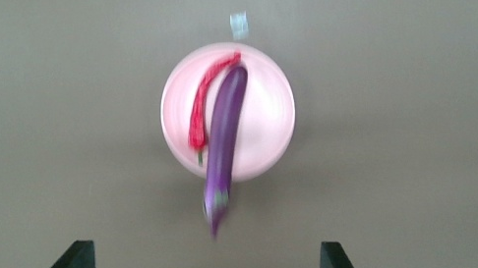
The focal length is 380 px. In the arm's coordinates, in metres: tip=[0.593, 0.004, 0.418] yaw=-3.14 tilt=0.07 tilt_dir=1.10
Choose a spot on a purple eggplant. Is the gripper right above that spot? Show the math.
Purple eggplant: pixel (226, 111)
Spot straight below the gripper: (234, 108)
Error right in the image ≈ -0.012 m
Error up in the image ≈ -0.003 m
Image right, in the arm's axes = (cos(yaw), sin(yaw)) = (cos(-3.14), sin(-3.14)) = (-1.000, -0.002)
Image up, in the arm's axes = (-sin(yaw), cos(yaw)) = (0.002, -1.000)
Move = error right × image right + error up × image up = -0.012 × (-1.000, -0.002) + (-0.003) × (0.002, -1.000) = (0.012, 0.003) m
New position = tip + move = (0.593, 0.004) + (0.012, 0.003) = (0.605, 0.007) m
Distance to move = √(0.012² + 0.003²) = 0.012 m
Lined up (within 0.02 m)? 0.012 < 0.02, so yes
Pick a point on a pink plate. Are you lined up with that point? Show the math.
Pink plate: pixel (268, 112)
Spot straight below the gripper: (234, 108)
Error right in the image ≈ 0.050 m
Error up in the image ≈ -0.010 m
Image right, in the arm's axes = (cos(yaw), sin(yaw)) = (cos(-3.14), sin(-3.14)) = (-1.000, -0.002)
Image up, in the arm's axes = (-sin(yaw), cos(yaw)) = (0.002, -1.000)
Move = error right × image right + error up × image up = 0.050 × (-1.000, -0.002) + (-0.010) × (0.002, -1.000) = (-0.050, 0.010) m
New position = tip + move = (0.593, 0.004) + (-0.050, 0.010) = (0.543, 0.014) m
Distance to move = √((-0.050)² + 0.010²) = 0.051 m
Lined up (within 0.02 m)? 0.051 ≥ 0.02, so no
